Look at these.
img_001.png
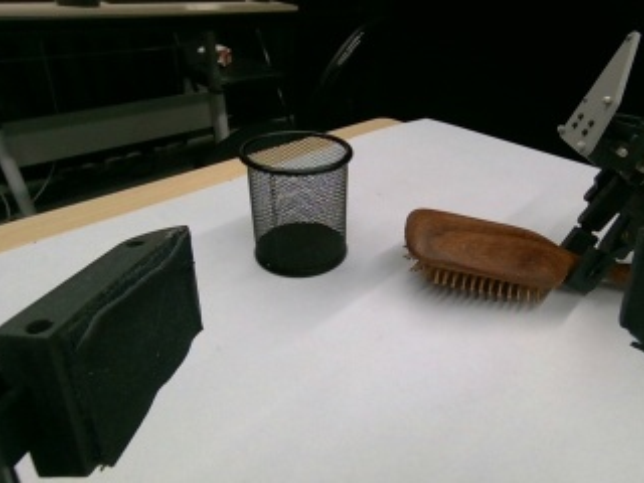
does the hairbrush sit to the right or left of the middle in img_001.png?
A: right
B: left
A: right
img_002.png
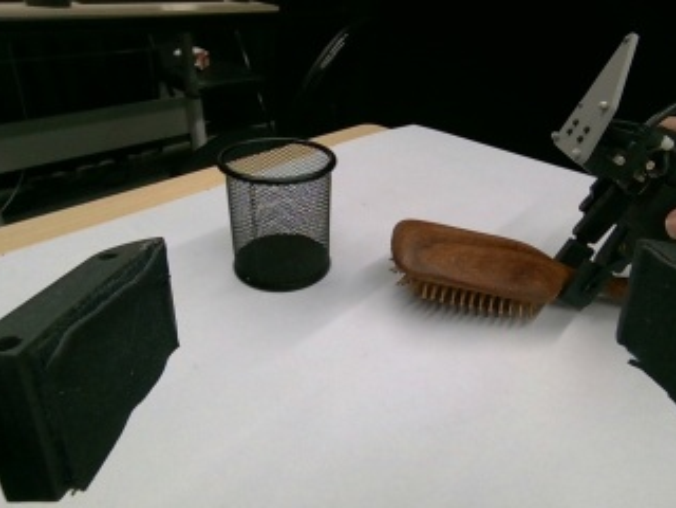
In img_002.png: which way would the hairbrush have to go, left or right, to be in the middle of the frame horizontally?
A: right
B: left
B: left
